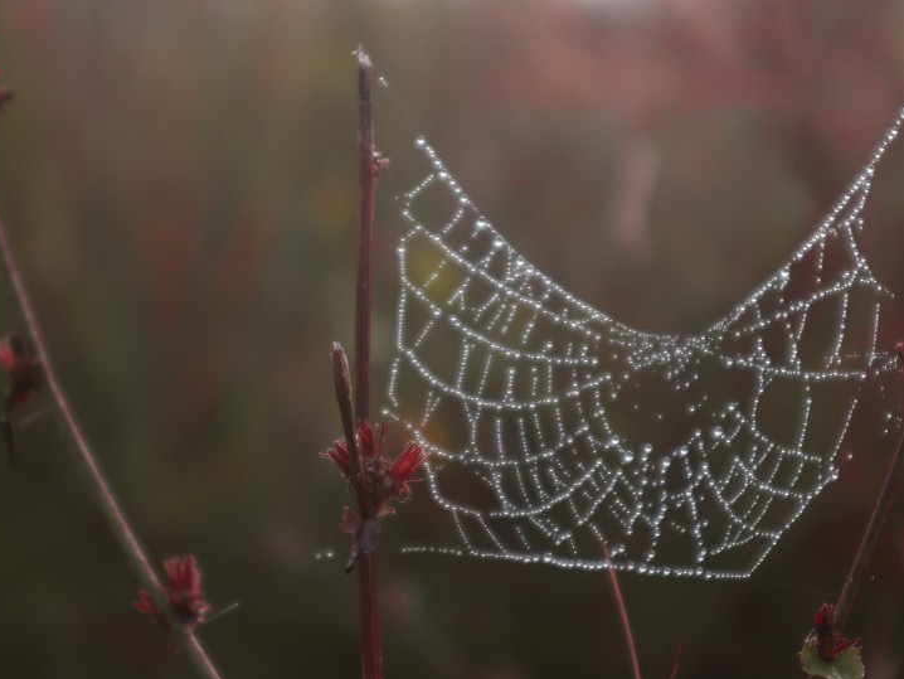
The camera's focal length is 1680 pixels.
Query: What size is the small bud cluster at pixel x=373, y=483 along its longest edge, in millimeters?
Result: About 29 mm
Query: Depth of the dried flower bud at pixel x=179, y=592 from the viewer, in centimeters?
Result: About 34 cm
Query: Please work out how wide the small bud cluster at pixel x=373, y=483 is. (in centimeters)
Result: About 2 cm
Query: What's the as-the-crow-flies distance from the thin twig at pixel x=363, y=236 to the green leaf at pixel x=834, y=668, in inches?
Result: About 5 in
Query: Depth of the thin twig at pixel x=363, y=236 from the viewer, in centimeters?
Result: About 34 cm
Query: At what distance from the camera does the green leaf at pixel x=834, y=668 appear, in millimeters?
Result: About 351 mm
